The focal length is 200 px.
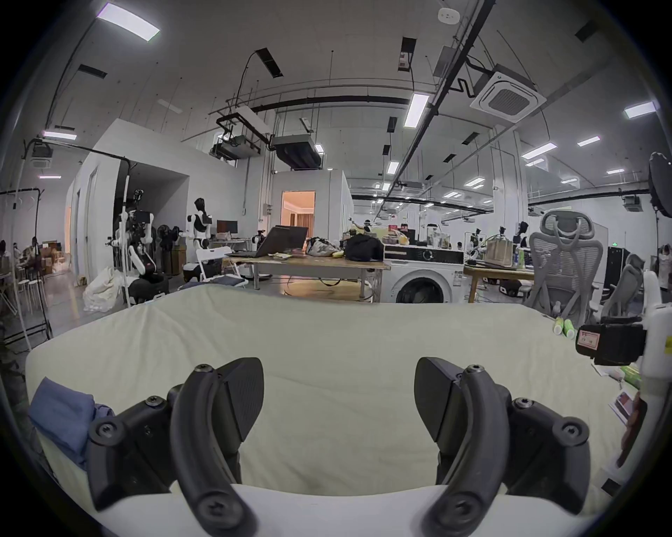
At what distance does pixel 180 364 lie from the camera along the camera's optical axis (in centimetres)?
32.8

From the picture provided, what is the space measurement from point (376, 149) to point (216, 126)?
5.345 m

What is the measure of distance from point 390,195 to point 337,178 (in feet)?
8.390

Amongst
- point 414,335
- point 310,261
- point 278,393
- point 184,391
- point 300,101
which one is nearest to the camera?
point 184,391

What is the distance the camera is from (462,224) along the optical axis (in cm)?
636.4

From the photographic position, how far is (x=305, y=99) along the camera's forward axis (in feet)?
9.735

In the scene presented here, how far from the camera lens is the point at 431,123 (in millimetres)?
4867

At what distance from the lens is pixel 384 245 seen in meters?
1.256

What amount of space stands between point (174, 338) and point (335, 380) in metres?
0.456

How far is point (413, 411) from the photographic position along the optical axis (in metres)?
0.278

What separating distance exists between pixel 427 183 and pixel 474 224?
255.8 centimetres

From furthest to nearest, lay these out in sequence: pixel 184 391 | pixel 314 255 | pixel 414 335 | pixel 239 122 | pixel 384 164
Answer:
pixel 384 164 > pixel 239 122 > pixel 314 255 > pixel 414 335 > pixel 184 391

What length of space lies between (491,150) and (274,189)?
743.7cm

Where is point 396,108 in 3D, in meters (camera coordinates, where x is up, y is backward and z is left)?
(4.874, -4.594, -1.807)

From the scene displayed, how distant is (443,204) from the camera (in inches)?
268.76

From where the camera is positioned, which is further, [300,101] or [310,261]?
[300,101]

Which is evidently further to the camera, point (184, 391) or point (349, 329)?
point (349, 329)

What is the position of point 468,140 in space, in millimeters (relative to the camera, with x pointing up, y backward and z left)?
(4696, -5201, -4799)

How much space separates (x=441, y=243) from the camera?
1.300 m

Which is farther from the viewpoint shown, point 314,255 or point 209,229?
point 209,229

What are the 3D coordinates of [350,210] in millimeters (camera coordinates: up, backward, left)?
(2136, -7085, -503)

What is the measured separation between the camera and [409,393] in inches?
12.91

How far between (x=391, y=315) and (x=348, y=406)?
1.710ft
